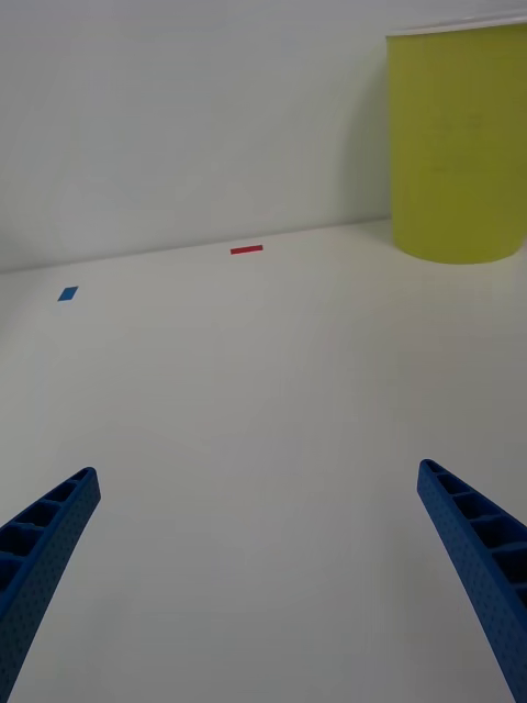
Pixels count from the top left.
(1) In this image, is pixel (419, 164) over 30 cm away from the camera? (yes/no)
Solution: Yes.
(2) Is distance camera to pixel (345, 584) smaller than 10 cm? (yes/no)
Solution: No.
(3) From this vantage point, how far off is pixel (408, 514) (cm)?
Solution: The estimated depth of pixel (408, 514) from the camera is 25.4 cm.
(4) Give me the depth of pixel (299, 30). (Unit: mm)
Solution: The distance from the camera to pixel (299, 30) is 496 mm.
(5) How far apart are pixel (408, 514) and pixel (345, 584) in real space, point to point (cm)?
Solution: The 3D distance between pixel (408, 514) and pixel (345, 584) comes to 5.8 cm.
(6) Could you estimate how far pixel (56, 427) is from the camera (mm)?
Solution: The depth of pixel (56, 427) is 348 mm.
